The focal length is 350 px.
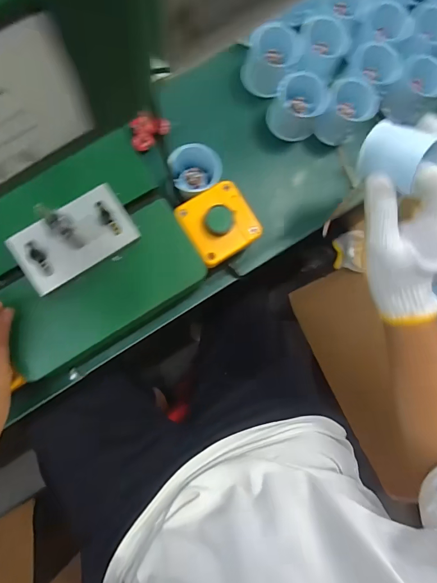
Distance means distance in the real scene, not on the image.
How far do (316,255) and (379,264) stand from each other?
0.83m

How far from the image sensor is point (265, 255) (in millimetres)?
415

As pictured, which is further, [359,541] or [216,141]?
[216,141]

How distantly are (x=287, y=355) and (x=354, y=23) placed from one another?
568mm

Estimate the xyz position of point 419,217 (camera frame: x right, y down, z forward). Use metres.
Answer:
(0.175, -0.064, 0.309)

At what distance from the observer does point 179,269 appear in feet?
1.13

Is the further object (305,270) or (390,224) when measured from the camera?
(305,270)

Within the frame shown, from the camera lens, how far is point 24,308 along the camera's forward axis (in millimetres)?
317

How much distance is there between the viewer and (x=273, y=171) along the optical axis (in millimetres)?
437

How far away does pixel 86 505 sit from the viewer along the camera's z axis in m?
0.49

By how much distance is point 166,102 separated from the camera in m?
0.41

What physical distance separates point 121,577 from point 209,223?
45.8cm

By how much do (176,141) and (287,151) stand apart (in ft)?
0.45

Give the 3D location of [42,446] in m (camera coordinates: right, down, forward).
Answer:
(-0.250, 0.221, 0.504)

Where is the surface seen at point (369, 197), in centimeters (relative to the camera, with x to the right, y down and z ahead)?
(13.3, -8.2, 31.2)

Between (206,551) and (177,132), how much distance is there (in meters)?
0.45

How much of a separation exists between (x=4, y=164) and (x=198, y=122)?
38.2 centimetres

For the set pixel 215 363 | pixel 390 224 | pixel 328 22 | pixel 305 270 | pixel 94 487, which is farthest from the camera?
pixel 305 270

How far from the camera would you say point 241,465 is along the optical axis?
1.433ft

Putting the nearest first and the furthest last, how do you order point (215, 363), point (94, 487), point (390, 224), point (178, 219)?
1. point (390, 224)
2. point (178, 219)
3. point (94, 487)
4. point (215, 363)

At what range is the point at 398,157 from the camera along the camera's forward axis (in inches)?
12.36

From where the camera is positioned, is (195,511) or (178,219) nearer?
(178,219)

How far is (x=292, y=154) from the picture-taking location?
442 mm
